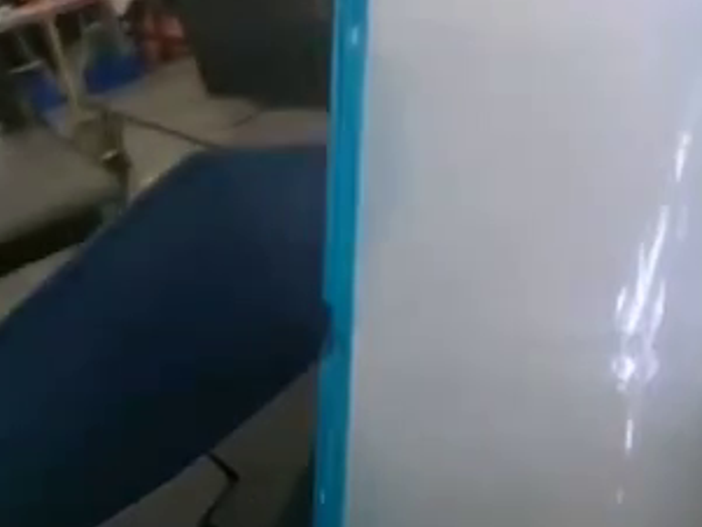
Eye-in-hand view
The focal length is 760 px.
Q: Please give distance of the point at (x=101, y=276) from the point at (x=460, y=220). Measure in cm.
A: 30.6 cm
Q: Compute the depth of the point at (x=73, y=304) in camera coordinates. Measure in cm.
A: 33.3 cm
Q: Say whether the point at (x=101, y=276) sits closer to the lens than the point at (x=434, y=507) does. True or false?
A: false
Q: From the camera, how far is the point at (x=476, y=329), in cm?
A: 5.9 cm
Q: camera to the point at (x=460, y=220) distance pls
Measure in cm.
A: 5.9 cm
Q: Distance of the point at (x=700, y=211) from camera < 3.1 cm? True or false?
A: false
